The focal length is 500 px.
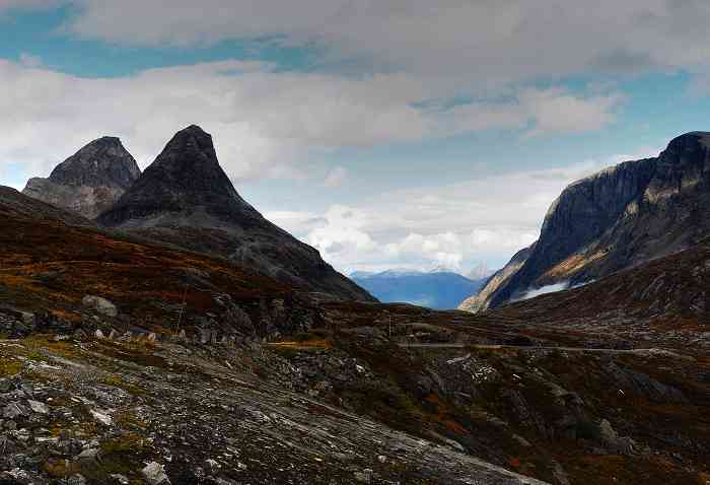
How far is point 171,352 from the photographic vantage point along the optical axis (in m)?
35.2

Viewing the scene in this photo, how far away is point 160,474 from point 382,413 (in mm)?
36354

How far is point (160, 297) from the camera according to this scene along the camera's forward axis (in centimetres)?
5825

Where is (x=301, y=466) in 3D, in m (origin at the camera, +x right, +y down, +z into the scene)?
(-1.97, 8.27, 18.64)

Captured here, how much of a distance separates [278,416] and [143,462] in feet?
36.9

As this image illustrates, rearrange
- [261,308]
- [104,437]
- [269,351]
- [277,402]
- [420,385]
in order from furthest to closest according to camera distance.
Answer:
[261,308] > [420,385] > [269,351] > [277,402] > [104,437]

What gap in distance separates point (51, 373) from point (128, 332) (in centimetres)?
1920

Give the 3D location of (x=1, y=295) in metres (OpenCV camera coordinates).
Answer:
(-23.70, 3.57, 33.81)

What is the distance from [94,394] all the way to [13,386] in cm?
287

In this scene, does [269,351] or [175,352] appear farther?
[269,351]

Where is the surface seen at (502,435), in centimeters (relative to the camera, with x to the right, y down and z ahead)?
(1777, 2327, 6075)

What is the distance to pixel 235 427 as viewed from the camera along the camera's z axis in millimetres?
20281

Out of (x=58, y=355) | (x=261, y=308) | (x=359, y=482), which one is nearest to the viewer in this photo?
(x=359, y=482)

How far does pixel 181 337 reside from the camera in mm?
40906

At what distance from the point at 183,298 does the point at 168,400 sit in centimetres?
4007

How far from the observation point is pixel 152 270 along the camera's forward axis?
72.4 meters

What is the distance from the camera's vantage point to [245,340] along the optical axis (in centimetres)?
4950

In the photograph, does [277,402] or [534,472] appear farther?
[534,472]

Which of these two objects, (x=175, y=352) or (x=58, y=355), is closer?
(x=58, y=355)

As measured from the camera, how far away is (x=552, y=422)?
7019 centimetres

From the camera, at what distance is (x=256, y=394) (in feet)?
98.1

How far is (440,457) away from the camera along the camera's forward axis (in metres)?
29.9

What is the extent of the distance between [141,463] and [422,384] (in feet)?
171
